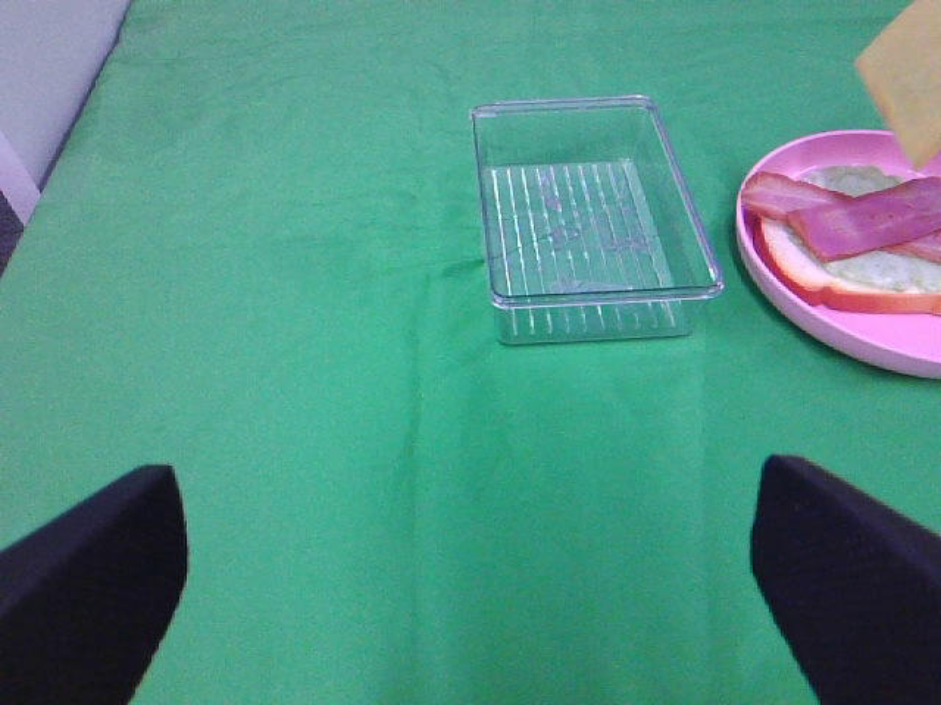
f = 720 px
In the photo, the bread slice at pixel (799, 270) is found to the right of the gripper.
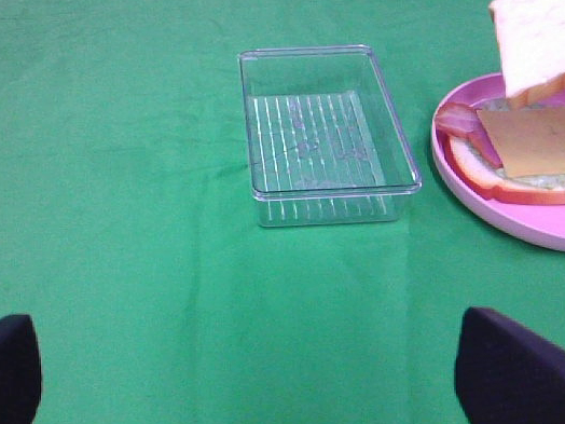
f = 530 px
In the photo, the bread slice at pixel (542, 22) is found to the right of the gripper.
